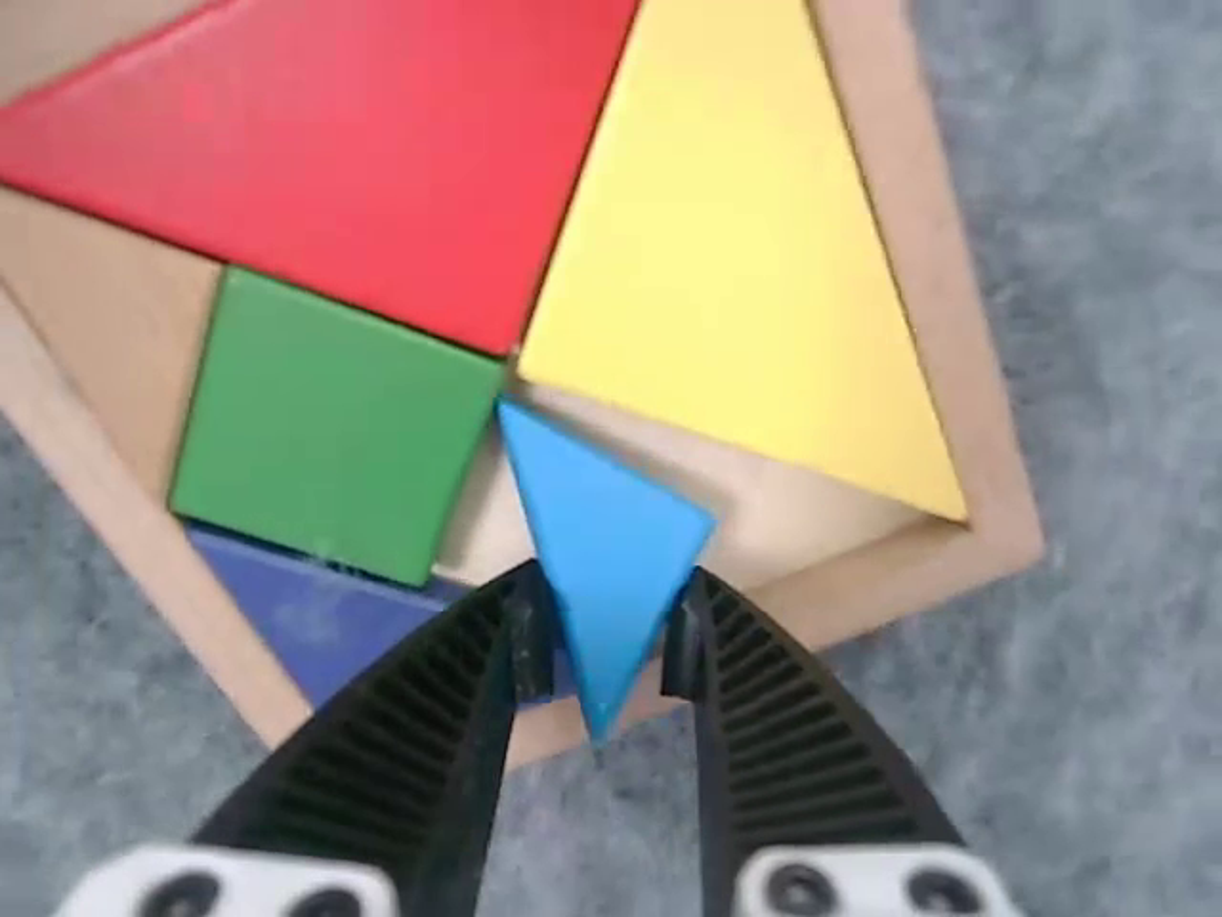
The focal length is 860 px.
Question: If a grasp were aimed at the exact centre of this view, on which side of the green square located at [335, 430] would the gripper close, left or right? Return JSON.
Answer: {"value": "right"}

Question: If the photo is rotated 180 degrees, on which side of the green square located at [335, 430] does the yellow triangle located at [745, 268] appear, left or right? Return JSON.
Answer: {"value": "left"}

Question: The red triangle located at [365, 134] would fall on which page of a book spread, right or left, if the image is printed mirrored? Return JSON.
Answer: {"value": "right"}

